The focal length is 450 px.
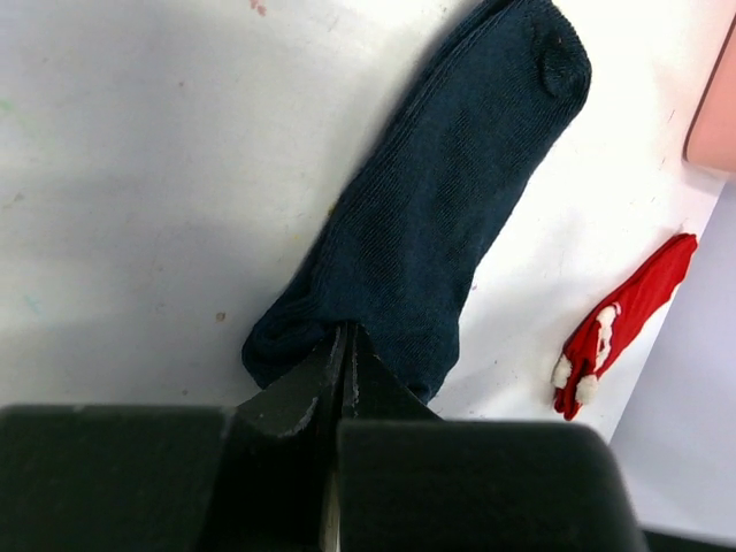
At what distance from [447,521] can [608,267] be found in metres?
0.35

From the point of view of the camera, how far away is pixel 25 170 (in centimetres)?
8.1

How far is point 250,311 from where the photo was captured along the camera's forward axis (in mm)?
127

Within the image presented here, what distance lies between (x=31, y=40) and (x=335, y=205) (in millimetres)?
77

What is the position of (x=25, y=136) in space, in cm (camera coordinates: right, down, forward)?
(-6.1, -2.6, 8.0)

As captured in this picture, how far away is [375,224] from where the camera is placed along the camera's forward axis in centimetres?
13.5

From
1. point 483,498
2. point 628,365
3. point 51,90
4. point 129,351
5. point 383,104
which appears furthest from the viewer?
point 628,365

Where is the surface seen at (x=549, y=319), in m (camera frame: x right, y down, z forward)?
(0.116, 0.025, 0.285)

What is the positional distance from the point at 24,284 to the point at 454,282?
5.12 inches

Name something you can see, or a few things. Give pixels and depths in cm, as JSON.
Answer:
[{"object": "navy sock", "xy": [460, 207], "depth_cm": 15.7}]

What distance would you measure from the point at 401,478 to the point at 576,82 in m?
0.18

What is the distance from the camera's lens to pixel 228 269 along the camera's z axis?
117 millimetres

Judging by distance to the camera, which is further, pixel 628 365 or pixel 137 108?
pixel 628 365

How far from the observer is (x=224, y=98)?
10.1 centimetres

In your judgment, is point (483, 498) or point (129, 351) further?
point (129, 351)

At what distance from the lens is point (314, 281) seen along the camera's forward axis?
0.13 m

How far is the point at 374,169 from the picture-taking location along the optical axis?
0.13 m

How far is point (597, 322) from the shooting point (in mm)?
328
